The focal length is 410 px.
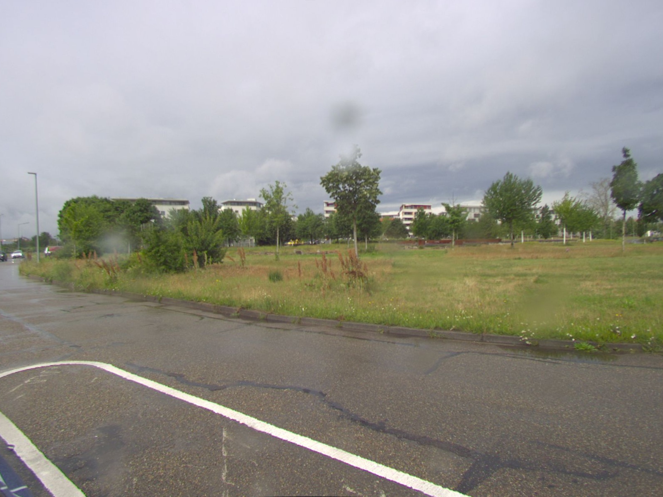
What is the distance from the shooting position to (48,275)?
2237cm

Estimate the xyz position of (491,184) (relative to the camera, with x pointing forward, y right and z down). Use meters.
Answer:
(41.20, 15.58, -6.11)

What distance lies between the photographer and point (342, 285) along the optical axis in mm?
11717

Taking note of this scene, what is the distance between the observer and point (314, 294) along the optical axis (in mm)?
10413

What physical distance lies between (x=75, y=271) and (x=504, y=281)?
19.0m

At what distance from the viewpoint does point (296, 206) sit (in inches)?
1168

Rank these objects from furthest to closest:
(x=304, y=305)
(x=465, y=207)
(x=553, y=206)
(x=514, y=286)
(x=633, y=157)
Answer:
(x=553, y=206) > (x=465, y=207) > (x=633, y=157) > (x=514, y=286) > (x=304, y=305)

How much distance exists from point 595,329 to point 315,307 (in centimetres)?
505

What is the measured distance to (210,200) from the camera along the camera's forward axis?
69.1 m

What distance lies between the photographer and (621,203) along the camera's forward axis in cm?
2711

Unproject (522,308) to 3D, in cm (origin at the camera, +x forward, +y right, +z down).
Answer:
(851, 384, 118)

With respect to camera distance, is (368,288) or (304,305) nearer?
(304,305)

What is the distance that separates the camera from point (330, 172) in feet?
62.5

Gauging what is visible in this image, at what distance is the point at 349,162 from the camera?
18854mm

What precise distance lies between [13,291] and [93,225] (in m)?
62.2

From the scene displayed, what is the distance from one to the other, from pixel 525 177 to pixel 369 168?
2741 centimetres

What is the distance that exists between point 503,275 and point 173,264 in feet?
44.6

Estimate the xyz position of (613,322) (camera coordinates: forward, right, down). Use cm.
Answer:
(698, 461, 117)

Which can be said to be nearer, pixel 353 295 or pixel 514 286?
pixel 353 295

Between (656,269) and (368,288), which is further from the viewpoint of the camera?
(656,269)

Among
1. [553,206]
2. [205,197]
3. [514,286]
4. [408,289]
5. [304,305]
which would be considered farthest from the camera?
[205,197]

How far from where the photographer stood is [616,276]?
47.4ft

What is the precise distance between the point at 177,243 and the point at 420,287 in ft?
38.7
